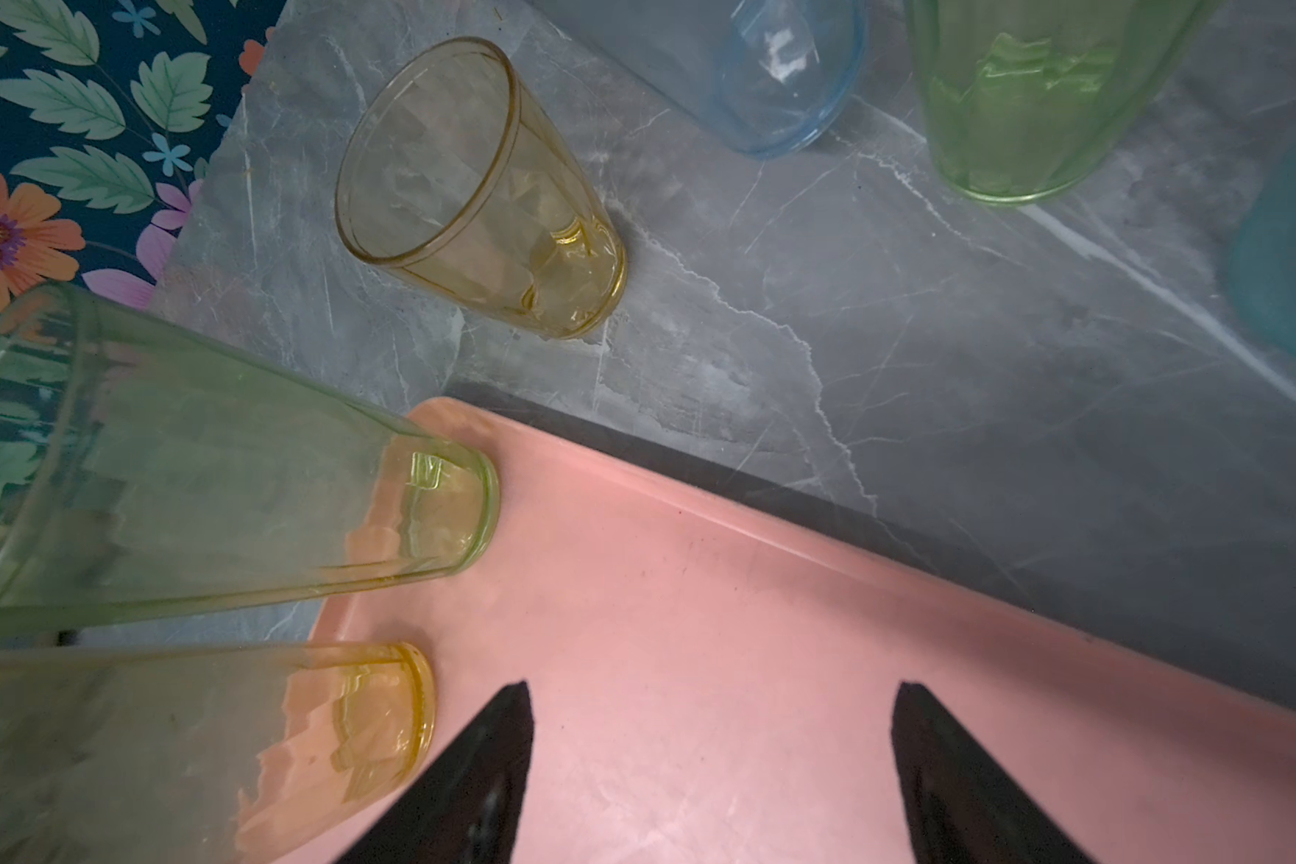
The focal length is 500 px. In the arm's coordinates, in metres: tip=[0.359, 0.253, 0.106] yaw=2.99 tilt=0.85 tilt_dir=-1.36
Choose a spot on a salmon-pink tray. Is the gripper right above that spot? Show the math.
Salmon-pink tray: pixel (711, 642)
Where the gripper would land: (798, 657)
Gap right in the picture ≈ -0.032 m
Gap up in the picture ≈ 0.003 m
Picture right, in the arm's axes = (cos(yaw), sin(yaw)) = (cos(2.99), sin(2.99)) = (-0.989, 0.151)
Picture up, in the arm's axes = (-sin(yaw), cos(yaw)) = (-0.151, -0.989)
Move = gap right · picture right + gap up · picture up = -0.032 · (-0.989, 0.151) + 0.003 · (-0.151, -0.989) = (0.031, -0.008) m
New position = tip + move = (0.359, 0.253) + (0.031, -0.008) = (0.390, 0.245) m
Length of the move = √(0.031² + (-0.008)²) = 0.032 m
Lined up (within 0.02 m)? 0.032 ≥ 0.02, so no
